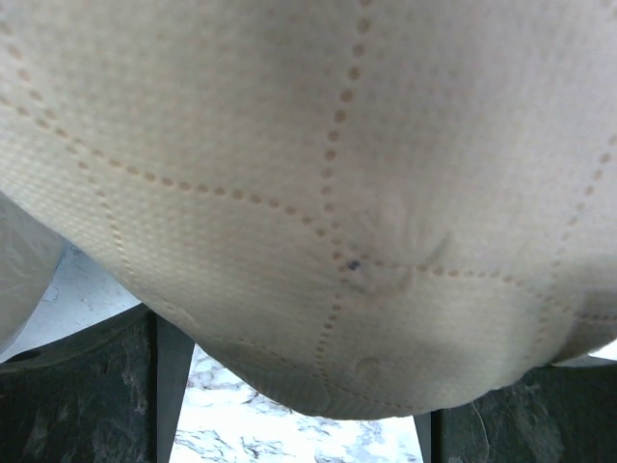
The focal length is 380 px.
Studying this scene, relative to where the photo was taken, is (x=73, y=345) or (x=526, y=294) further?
(x=73, y=345)

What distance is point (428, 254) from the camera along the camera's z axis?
1.62 inches

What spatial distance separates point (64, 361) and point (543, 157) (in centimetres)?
8.0

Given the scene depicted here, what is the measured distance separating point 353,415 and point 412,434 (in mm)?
180

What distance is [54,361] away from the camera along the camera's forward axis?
0.068 metres

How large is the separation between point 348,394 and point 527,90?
1.95 inches

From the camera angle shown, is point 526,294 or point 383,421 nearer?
point 526,294

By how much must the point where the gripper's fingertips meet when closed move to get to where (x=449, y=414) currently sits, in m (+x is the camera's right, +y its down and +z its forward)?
(0.038, 0.022, -0.065)

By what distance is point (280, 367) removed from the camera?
0.199 feet

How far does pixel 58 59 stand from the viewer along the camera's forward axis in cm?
3.1

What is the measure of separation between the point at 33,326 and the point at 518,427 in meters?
0.172

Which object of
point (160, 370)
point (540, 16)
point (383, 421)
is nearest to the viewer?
point (540, 16)

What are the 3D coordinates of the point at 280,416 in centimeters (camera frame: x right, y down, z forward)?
(-1.6, 9.4, 19.5)

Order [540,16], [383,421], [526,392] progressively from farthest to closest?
[383,421] > [526,392] > [540,16]

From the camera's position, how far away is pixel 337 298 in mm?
46

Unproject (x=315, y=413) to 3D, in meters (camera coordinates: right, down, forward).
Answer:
(0.001, 0.034, 0.072)

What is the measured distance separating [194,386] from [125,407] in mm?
103

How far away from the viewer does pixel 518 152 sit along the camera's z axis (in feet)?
0.115

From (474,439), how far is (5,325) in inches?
4.11

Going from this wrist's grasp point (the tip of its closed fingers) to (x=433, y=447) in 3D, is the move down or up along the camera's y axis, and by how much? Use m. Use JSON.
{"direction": "down", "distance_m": 0.036}

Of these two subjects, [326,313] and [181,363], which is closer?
[326,313]

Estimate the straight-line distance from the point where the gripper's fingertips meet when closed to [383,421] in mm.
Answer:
114

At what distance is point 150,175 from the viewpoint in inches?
1.51

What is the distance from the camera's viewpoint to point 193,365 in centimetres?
17.2

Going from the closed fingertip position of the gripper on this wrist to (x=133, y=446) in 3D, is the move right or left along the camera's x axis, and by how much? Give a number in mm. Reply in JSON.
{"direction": "left", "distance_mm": 34}

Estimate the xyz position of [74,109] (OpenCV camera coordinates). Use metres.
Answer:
(-0.022, -0.011, 0.035)

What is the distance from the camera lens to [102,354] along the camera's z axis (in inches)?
2.94
